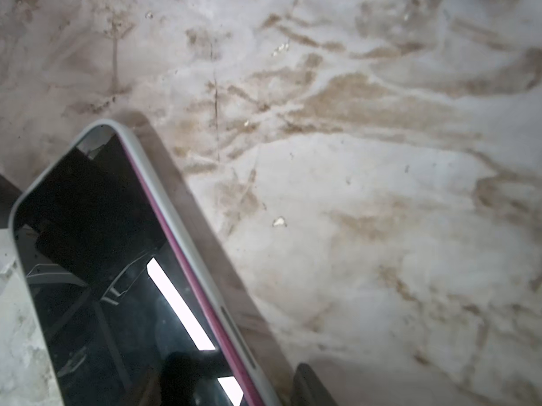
Tell me the distance from the viewpoint to the surface at 407,11. Give it in cm. Answer in a sentence.

That's 10.4 centimetres.

Tell me the distance from the viewpoint to the surface at 393,381. Give it in cm. Answer in a sentence.

That's 9.3 centimetres.

Tell me the distance from the viewpoint to the surface at 85,333. Give it in cm. Answer in a sentence.

That's 10.8 centimetres.

Tell me the distance from the viewpoint to the surface at 152,48. Give it in cm. Answer in a sentence.

That's 12.5 centimetres.

Tell me the distance from the viewpoint to the surface at 405,137. Give it in cm. Answer in a sentence.

That's 10.0 centimetres.

Tell me the distance from the viewpoint to the surface at 157,248. Give it in cm. Answer in a sentence.

That's 10.5 centimetres.

How far are the surface at 152,48 and the surface at 405,137 from each other in cm? Answer in a sentence.

They're about 10.5 centimetres apart.

how far away is the surface at 324,150 from the camera in this shot
Give it in cm. Tell me briefly.

Maybe 10.4 centimetres.

